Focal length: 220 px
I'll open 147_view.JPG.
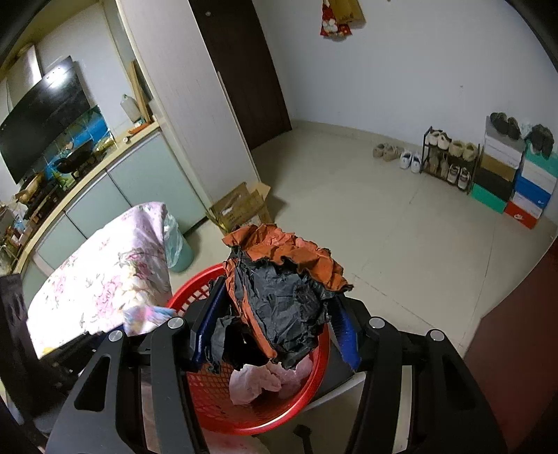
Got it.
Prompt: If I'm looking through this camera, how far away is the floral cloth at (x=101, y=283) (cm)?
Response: 28.3 cm

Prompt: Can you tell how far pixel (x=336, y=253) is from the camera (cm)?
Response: 101.9 cm

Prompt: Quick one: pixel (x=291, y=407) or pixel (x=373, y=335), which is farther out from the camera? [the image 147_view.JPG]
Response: pixel (x=291, y=407)

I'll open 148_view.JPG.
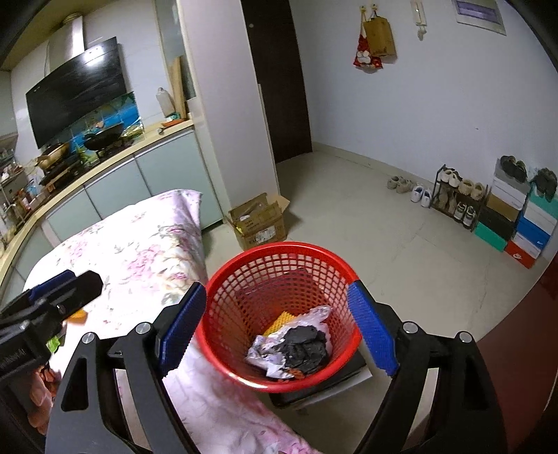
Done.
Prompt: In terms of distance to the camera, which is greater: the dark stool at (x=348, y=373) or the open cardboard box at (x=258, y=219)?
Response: the open cardboard box

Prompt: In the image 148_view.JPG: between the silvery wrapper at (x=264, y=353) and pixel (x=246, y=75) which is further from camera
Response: pixel (x=246, y=75)

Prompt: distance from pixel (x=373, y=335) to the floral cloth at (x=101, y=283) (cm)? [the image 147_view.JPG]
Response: 41.9 cm

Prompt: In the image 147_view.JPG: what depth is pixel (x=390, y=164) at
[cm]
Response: 137.1 cm

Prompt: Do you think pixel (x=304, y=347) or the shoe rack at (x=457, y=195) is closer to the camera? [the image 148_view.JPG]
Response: pixel (x=304, y=347)

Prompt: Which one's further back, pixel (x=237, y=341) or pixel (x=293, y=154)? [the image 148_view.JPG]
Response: pixel (x=293, y=154)

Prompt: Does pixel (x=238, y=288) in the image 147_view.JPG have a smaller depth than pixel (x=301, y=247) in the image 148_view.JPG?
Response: yes

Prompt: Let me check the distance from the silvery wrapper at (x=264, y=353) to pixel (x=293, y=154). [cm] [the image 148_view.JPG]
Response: 228.0 cm

